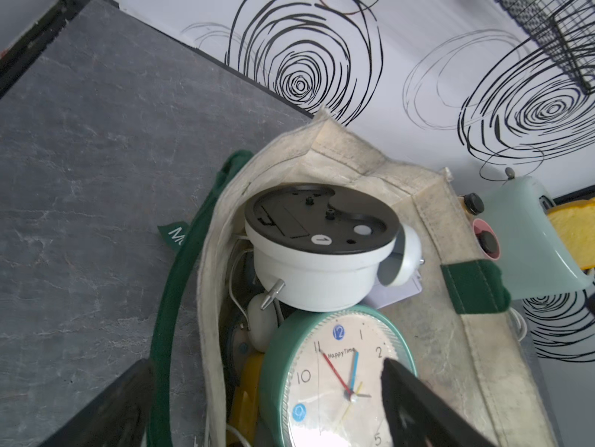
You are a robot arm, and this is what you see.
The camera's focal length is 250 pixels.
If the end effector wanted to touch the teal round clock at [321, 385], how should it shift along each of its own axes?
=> 0.037 m right / 0.086 m down / 0.048 m forward.
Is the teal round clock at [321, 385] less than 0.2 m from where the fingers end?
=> Yes.
